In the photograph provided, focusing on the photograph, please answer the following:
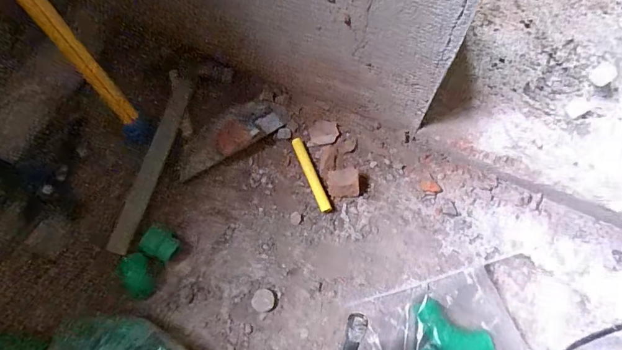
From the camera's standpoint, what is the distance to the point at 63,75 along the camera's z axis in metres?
0.595

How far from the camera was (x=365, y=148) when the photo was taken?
628 millimetres

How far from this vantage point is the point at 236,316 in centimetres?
55.6

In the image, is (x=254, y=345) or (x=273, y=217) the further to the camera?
(x=273, y=217)

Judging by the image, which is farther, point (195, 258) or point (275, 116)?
point (275, 116)

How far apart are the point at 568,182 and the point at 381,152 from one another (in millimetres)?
262

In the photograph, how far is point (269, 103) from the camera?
64.1cm

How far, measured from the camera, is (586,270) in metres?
0.566

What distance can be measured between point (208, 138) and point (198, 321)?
0.265m

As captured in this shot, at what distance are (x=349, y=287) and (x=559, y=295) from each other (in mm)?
291

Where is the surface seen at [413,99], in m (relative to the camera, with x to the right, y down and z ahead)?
(0.136, -0.101, 0.540)

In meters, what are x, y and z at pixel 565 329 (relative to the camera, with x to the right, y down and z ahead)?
(0.344, 0.208, 0.547)

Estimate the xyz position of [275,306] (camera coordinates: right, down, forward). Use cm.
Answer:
(-4.9, 18.3, 56.1)

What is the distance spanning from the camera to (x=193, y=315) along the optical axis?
553 mm

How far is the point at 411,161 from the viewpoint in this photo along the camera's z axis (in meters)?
0.624

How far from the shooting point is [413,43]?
17.95 inches

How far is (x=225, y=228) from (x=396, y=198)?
0.260 m

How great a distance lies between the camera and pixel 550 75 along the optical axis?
0.621 metres

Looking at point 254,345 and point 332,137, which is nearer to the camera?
point 254,345

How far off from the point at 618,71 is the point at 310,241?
0.536m

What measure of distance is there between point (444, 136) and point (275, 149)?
25.5cm
